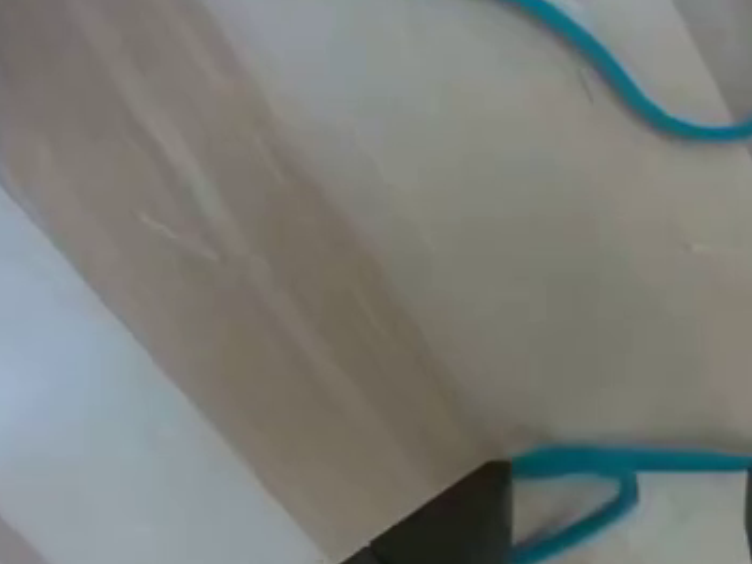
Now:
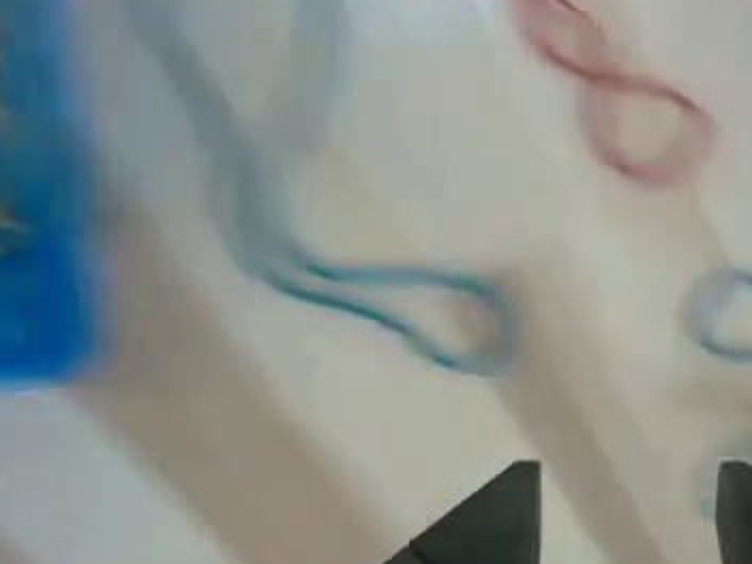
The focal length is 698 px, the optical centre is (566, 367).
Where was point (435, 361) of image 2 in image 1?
[650, 116]
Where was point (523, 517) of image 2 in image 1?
on the gripper
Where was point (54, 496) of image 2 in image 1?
out of view
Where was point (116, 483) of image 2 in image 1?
[69, 324]
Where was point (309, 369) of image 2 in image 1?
[397, 117]
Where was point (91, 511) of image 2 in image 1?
[33, 371]
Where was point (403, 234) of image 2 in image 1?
out of view
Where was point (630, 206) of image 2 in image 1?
out of view
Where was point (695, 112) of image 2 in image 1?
out of view
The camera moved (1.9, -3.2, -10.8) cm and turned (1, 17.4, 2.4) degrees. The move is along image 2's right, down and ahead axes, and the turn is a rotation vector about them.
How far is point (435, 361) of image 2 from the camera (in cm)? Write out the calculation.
Same point in image 1: (650, 116)
Lens distortion: small
With the camera's turn undone = (650, 116) rotated by (-1, -17.4, -2.4) degrees = (426, 128)
Shift in y = 128 - 361 = -233 px
Pixels from centre = 128 - 367 = -239 px
Depth = (focal length · move down - pixels from centre · move ahead) / shift = (698 · (-3.2) - (-239) · (-10.8)) / (-233) = (-2233.6 - 2581.2) / (-233) = -4814.8 / (-233) = 20.7 cm
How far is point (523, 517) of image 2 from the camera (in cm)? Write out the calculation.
Same point in image 1: it moves with the camera, so can't triangulate
Depth ≈ 8.5 cm
